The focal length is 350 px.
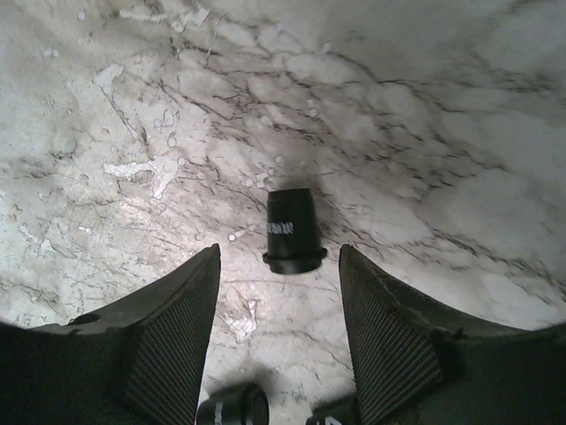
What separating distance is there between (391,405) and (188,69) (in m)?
0.181

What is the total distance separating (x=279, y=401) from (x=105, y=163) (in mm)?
199

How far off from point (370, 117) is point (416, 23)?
0.172ft

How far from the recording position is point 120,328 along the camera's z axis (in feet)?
0.221

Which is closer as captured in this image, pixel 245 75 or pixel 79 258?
pixel 245 75

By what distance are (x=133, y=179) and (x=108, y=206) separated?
2.5 cm

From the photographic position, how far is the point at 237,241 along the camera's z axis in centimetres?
21.5

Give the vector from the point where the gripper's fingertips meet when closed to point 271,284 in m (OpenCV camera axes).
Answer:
(-0.003, 0.027, 0.073)

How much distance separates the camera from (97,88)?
19.1 cm

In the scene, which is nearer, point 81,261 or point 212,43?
point 212,43

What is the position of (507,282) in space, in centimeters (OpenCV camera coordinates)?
(14.1, 4.4, 21.9)

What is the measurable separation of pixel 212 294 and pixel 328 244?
3.77 inches

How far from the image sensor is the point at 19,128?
19.9 cm

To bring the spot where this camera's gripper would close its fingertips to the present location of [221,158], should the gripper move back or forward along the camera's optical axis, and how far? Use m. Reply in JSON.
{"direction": "forward", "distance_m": 0.052}

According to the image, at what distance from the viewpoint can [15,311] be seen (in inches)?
9.18

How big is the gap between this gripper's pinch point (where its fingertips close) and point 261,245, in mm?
67

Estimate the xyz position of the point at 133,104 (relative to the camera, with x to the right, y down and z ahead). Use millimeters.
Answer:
(-85, -61, 194)

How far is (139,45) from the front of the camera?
18.5 centimetres

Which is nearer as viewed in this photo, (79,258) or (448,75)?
(448,75)

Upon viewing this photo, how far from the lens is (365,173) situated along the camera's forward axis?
0.661 feet

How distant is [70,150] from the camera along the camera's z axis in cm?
20.2

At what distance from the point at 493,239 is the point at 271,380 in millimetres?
174

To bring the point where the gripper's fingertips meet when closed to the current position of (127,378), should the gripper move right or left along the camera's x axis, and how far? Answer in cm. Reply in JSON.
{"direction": "left", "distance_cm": 2.4}

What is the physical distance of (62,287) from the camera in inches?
8.95

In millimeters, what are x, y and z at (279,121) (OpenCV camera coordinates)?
(-3, -52, 194)
